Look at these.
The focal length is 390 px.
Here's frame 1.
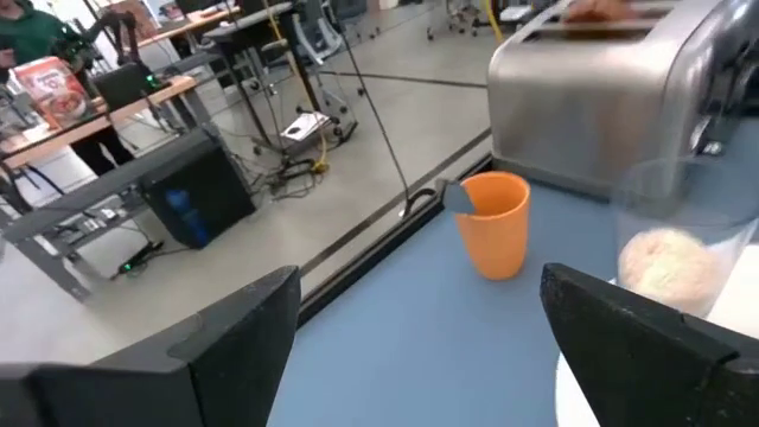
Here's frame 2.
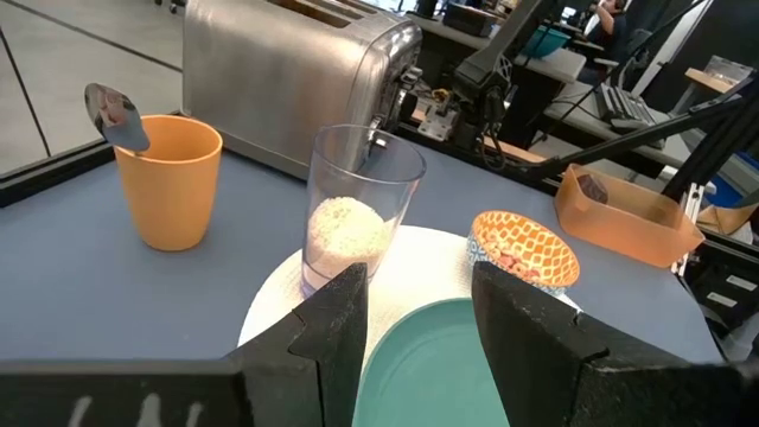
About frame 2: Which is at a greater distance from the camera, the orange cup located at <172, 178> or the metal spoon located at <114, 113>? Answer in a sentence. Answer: I think the orange cup.
